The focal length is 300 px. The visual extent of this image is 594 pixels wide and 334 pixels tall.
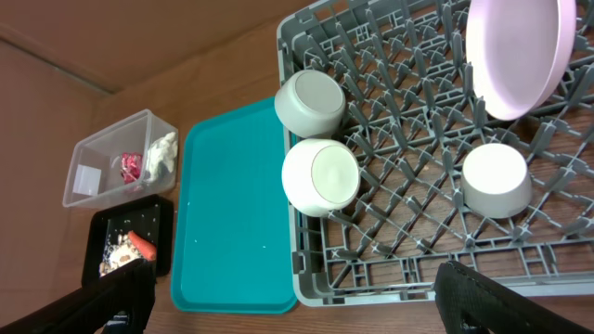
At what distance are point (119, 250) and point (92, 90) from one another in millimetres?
644

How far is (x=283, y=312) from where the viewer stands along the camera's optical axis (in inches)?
19.03

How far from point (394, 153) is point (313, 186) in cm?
16.8

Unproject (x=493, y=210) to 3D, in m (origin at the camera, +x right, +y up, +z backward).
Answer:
(0.225, -0.051, -0.338)

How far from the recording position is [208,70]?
79.8 centimetres

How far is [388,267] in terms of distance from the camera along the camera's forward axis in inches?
17.12

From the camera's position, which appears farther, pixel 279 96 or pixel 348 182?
pixel 279 96

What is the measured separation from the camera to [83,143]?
82.3 centimetres

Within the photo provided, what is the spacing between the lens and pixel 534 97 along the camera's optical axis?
32.3 centimetres

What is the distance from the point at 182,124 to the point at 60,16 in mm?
406

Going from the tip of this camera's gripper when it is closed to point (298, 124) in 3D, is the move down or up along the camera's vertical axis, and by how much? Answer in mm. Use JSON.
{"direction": "up", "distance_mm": 97}

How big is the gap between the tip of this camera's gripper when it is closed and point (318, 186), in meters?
0.310

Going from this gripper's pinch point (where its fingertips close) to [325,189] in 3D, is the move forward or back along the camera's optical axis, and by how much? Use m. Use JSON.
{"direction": "forward", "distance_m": 0.312}

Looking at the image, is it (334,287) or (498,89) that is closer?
(498,89)

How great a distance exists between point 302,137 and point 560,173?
0.323 metres

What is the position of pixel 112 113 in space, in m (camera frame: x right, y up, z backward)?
(-0.597, 0.171, -0.983)

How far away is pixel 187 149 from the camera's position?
722mm

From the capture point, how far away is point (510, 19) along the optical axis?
1.150 ft

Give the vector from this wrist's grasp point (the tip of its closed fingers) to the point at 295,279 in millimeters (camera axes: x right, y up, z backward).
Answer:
(2, -117, -304)

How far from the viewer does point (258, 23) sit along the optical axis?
0.745 metres

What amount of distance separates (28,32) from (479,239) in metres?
1.156

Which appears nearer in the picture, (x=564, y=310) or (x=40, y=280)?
(x=564, y=310)

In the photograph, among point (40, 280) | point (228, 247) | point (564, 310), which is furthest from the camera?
point (40, 280)

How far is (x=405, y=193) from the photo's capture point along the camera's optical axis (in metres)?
0.456

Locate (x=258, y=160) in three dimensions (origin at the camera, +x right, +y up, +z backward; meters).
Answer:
(-0.073, 0.009, -0.618)

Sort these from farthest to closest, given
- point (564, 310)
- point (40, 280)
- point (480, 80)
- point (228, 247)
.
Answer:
point (40, 280) > point (228, 247) > point (480, 80) > point (564, 310)

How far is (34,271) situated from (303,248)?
869 millimetres
